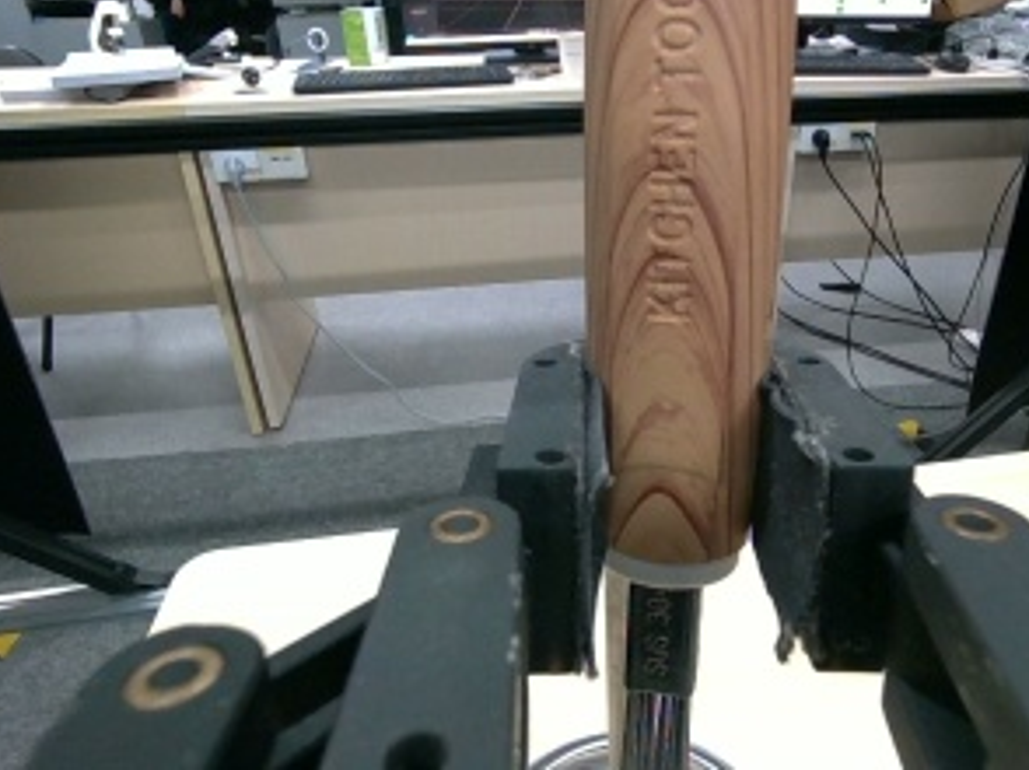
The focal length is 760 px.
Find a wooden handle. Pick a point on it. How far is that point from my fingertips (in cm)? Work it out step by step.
Where the fingertips would meet: pixel (674, 400), depth ≈ 11.4 cm
Wooden handle: pixel (687, 26), depth ≈ 8.3 cm
Forward = object depth - fingertip depth = 8.3 - 11.4 = -3.1 cm
Right of the fingertips ≈ -0.1 cm
Down from the fingertips ≈ -4.3 cm
Distance = √(forward² + right² + down²) = √((-3.1)² + (-0.1)² + (-4.3)²) = 5.3 cm
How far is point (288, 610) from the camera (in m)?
0.46
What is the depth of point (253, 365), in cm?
146.5
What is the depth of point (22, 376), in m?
1.11
